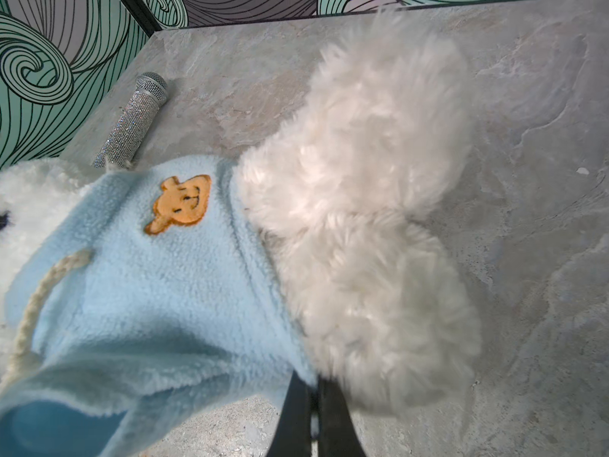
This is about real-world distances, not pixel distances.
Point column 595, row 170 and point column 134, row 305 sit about 36.5 centimeters from each other.
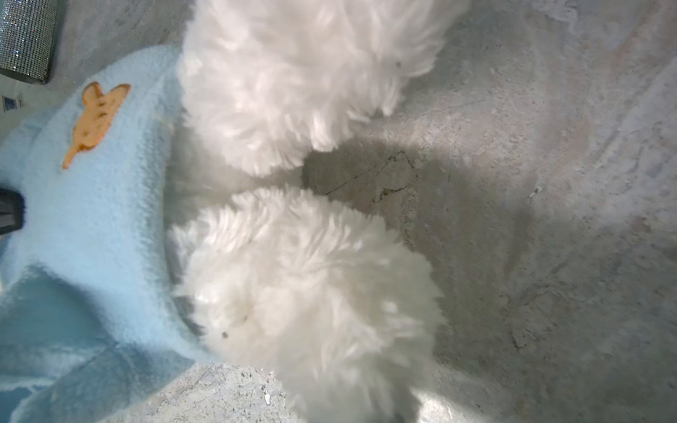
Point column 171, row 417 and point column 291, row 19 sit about 24.3 centimeters from each other.
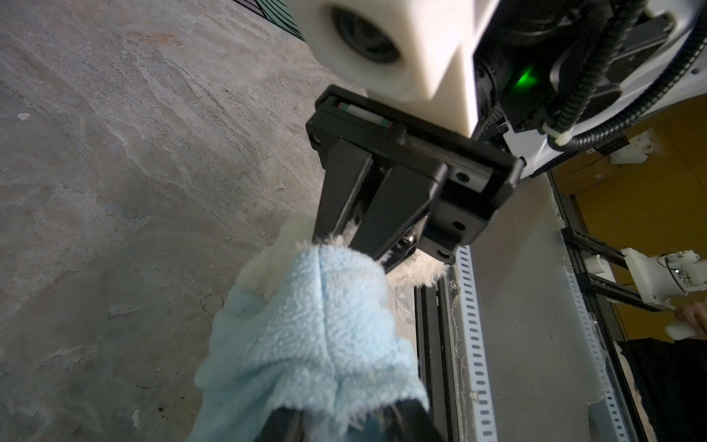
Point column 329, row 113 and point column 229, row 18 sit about 41.0 centimeters from each other.
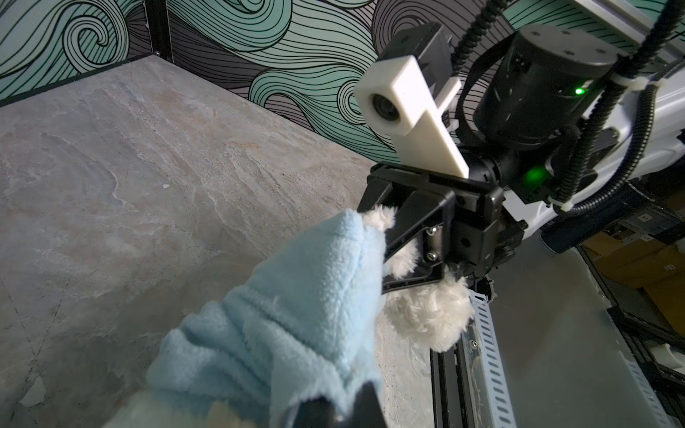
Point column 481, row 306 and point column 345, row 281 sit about 45.7 centimeters from each other.
